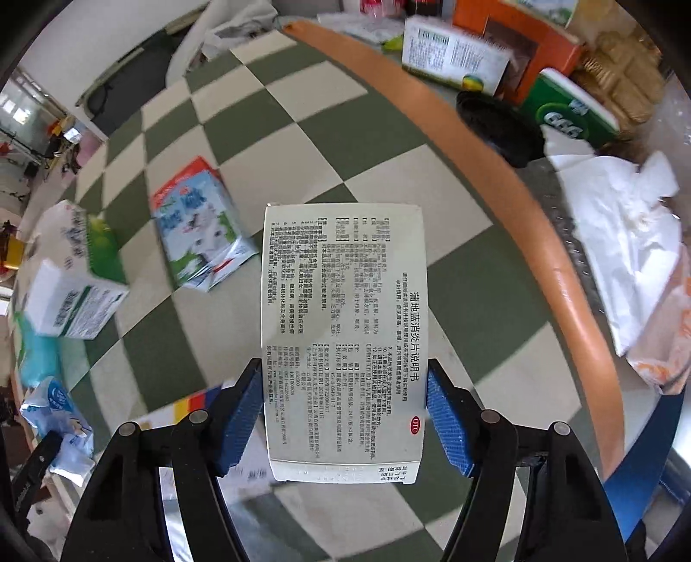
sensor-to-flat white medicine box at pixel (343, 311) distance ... 107 mm.
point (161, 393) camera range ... 163 mm.
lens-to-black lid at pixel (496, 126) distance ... 165 mm.
